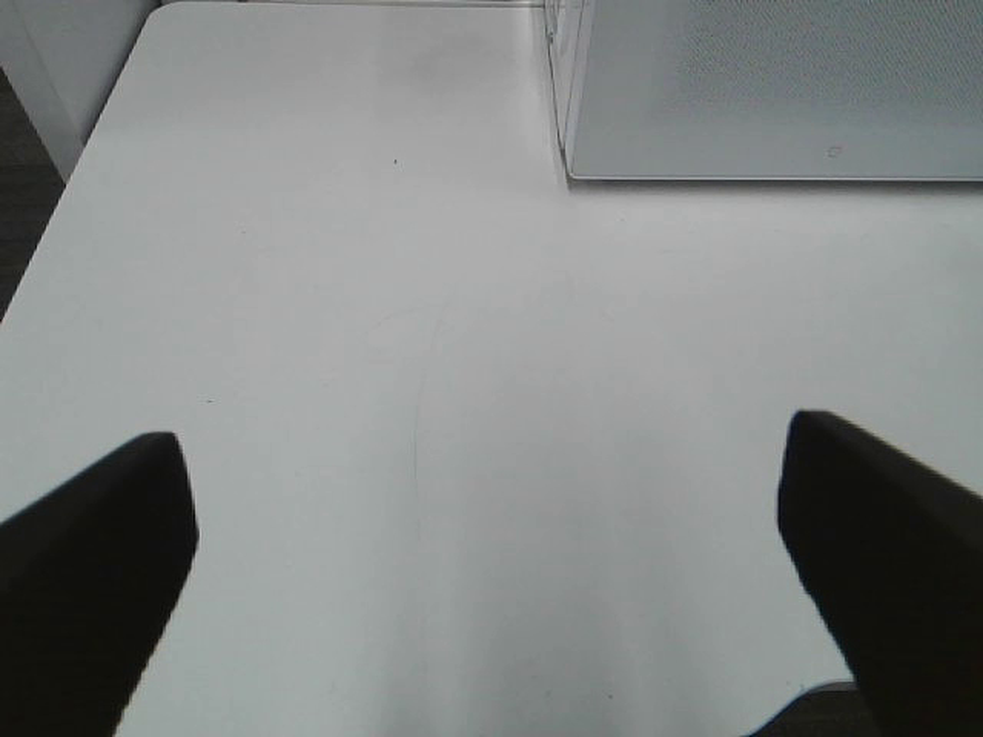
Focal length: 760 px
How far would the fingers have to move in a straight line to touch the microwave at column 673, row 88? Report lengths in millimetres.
414 millimetres
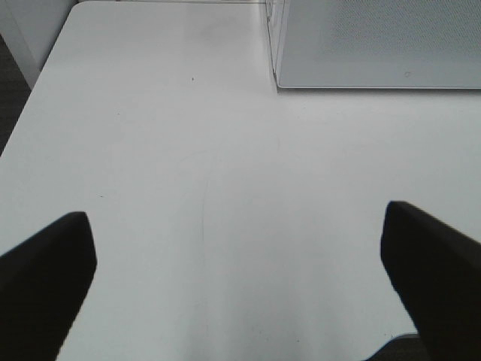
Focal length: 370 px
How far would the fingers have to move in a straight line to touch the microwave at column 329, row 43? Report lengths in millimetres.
422 millimetres
